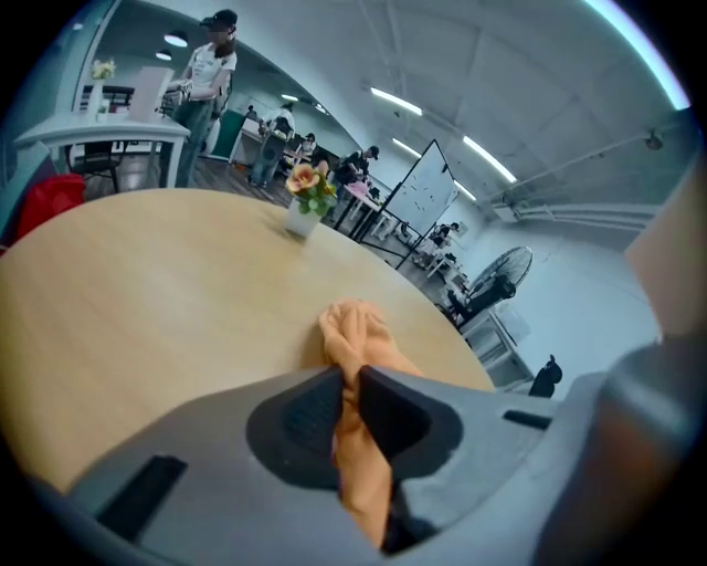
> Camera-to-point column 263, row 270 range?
about 22.2 centimeters
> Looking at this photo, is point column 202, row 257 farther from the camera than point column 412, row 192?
no
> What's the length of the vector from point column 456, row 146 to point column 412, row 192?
about 362.2 centimeters
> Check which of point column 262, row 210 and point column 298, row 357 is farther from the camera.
point column 262, row 210
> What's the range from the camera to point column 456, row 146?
about 312.9 centimeters
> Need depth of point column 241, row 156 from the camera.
about 242.9 centimeters
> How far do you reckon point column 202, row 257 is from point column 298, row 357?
about 17.6 centimeters
